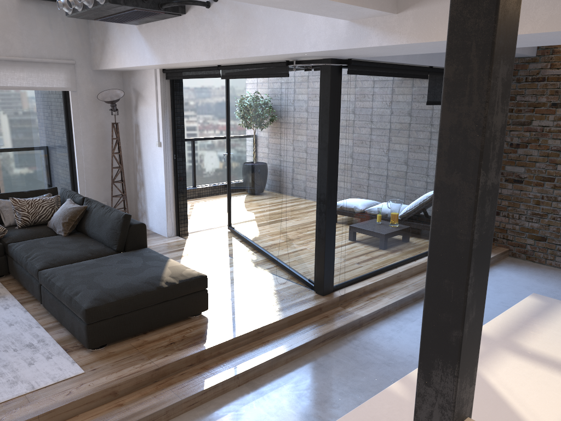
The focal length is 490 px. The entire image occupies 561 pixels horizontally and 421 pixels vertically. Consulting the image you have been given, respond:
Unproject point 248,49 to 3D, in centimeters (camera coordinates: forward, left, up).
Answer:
(386, 25, 134)

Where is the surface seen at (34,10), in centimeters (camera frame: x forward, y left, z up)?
(557, 282, 237)

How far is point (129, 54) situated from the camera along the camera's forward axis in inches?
210

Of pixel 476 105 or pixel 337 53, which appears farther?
pixel 337 53

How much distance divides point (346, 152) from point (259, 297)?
4.95ft

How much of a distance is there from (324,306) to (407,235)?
150 centimetres

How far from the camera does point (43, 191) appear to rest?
18.3 feet

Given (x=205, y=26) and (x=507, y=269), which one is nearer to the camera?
(x=205, y=26)

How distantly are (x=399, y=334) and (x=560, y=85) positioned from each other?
11.6 feet

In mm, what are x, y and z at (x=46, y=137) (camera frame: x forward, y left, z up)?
(5988, 2880, 994)

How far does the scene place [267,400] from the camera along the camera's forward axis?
3206 millimetres

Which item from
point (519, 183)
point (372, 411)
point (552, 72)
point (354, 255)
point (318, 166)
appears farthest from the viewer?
point (519, 183)

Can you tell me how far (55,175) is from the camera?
20.1 ft

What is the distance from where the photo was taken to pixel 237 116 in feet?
19.6

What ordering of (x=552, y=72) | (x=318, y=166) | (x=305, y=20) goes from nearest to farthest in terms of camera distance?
(x=305, y=20) < (x=318, y=166) < (x=552, y=72)

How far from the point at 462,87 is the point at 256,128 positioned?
4600 millimetres

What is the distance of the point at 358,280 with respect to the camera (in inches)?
187

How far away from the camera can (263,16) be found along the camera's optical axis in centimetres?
368

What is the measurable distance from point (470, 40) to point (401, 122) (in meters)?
3.97

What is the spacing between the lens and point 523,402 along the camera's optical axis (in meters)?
1.71

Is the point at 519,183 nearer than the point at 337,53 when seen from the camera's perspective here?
No

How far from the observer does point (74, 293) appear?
3504mm

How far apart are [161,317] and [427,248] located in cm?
323
